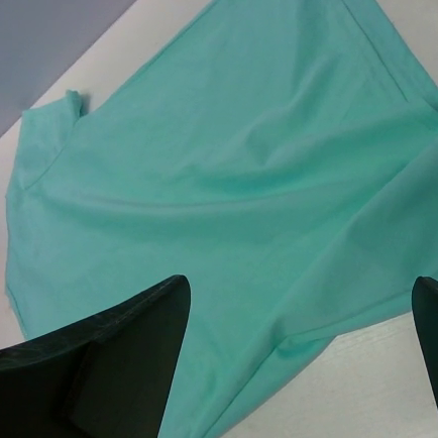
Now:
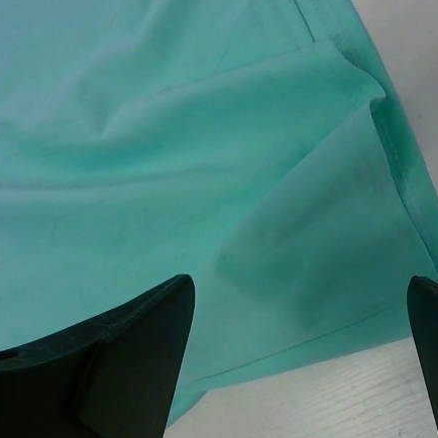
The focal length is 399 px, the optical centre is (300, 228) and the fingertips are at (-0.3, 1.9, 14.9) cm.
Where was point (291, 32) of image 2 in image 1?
[391, 98]
